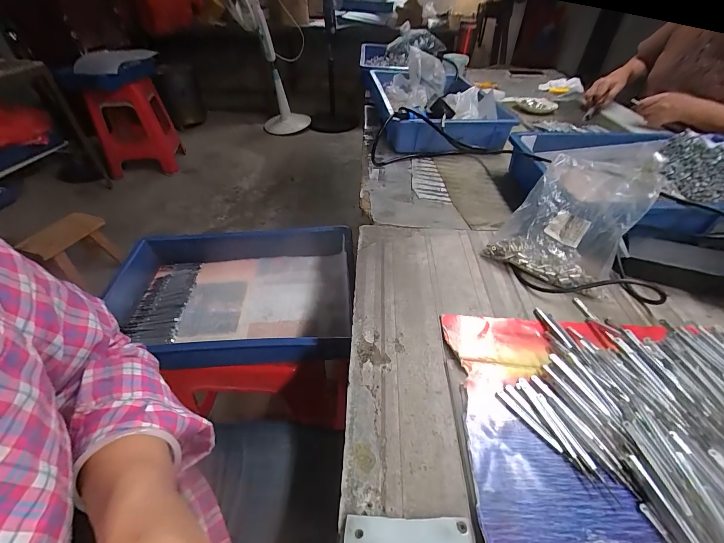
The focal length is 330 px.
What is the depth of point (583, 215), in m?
0.425
